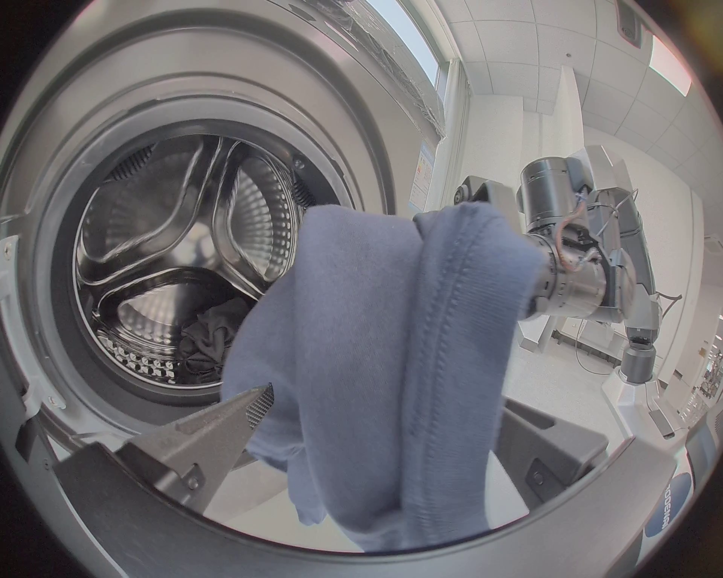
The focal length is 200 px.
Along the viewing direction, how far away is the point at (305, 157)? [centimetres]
14.1
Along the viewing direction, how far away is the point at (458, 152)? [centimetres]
178.5
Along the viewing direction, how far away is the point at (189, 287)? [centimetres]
31.8
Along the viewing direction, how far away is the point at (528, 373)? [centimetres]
100.0
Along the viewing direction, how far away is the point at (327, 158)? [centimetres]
15.4
